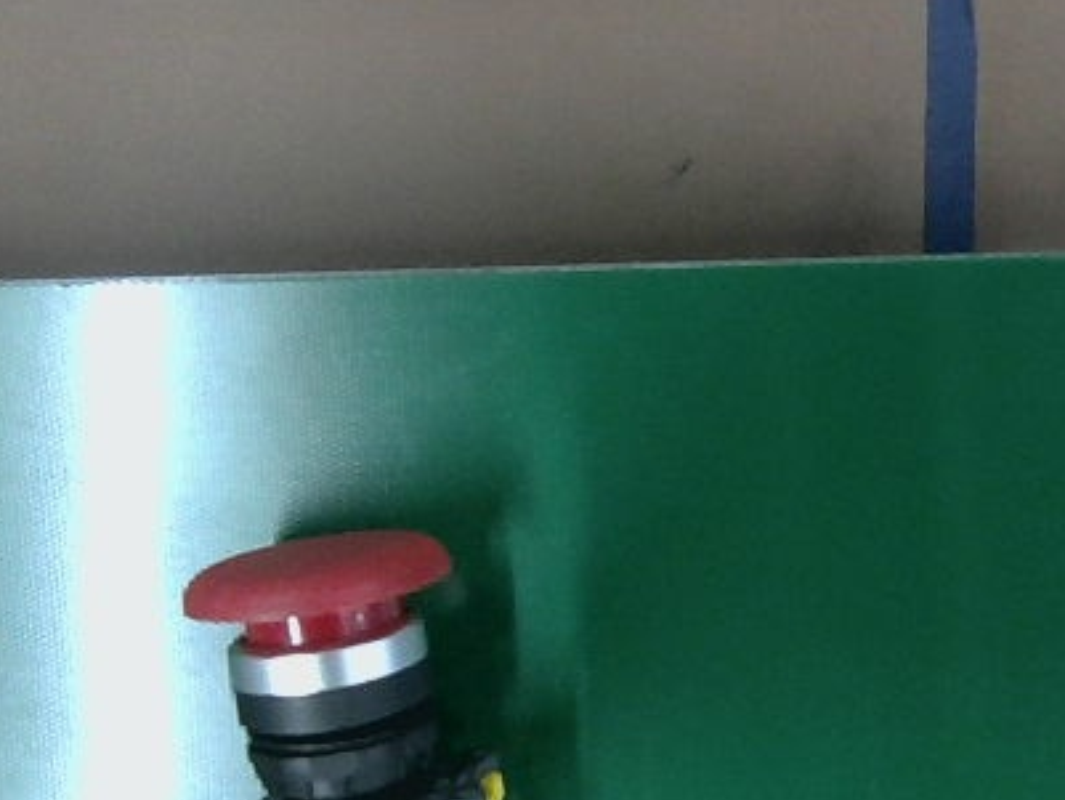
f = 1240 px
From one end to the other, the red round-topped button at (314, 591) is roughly 3.8 centimetres.
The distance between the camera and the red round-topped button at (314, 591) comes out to 17.5 centimetres.
